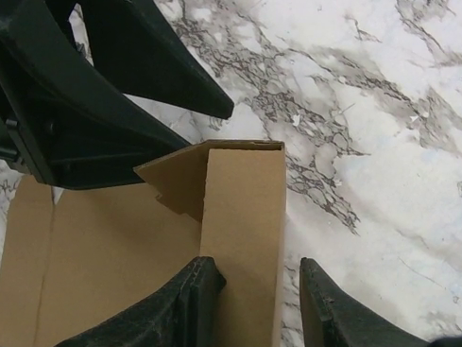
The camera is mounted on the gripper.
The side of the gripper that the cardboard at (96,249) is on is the left.
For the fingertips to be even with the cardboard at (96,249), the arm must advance 82 mm.
